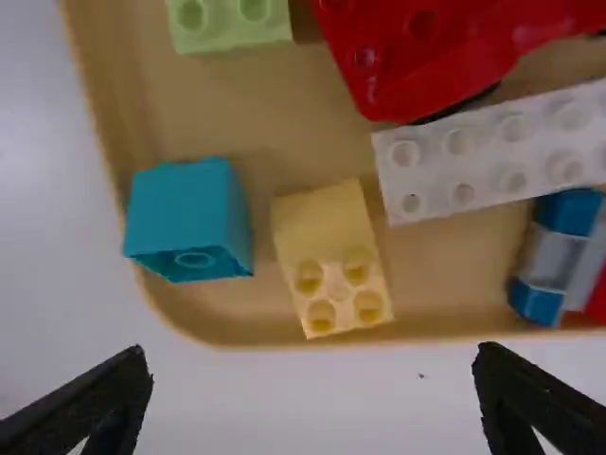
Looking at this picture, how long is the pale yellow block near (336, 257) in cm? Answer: 5.1 cm
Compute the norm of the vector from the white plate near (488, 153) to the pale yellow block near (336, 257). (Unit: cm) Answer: 5.5 cm
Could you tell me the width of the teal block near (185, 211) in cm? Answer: 3.9 cm
